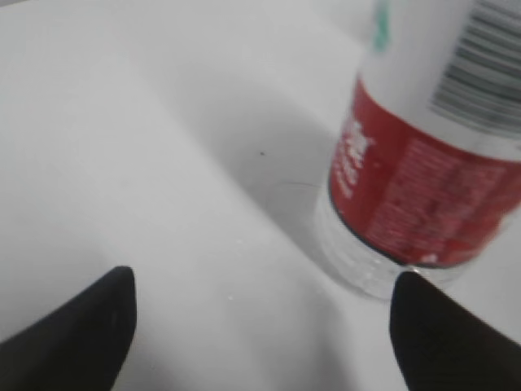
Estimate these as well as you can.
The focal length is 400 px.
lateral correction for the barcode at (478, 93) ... right
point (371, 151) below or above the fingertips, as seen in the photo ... above
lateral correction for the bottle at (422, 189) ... right
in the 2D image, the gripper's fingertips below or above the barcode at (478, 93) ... below
